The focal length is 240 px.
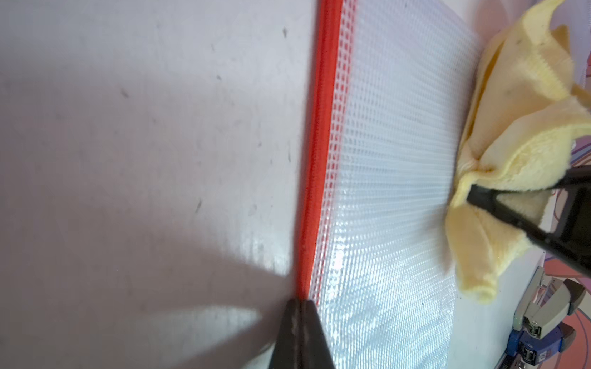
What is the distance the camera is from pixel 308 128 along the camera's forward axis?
0.086 meters

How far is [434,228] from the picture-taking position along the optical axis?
157mm

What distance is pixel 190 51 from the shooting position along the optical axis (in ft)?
0.196

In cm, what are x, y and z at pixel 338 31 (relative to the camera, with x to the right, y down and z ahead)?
(1.5, -5.1, 8.3)

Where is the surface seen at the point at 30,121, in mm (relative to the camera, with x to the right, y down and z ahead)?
(-52, -12, 47)

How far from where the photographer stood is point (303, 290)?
0.098 m

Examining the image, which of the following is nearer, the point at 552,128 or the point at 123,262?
the point at 123,262

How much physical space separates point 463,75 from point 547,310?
0.450 m

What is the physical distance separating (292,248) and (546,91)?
165 millimetres

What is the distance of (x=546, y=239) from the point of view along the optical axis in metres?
0.152

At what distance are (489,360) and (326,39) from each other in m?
0.438

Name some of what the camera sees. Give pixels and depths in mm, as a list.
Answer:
- cloth [517,146]: 127 mm

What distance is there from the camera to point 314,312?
86 millimetres

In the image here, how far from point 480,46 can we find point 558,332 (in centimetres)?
50.0

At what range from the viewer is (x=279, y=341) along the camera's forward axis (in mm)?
73

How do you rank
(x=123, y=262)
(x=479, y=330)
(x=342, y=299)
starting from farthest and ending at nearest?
(x=479, y=330)
(x=342, y=299)
(x=123, y=262)

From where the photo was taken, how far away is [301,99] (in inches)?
3.23

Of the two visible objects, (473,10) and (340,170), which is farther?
(473,10)
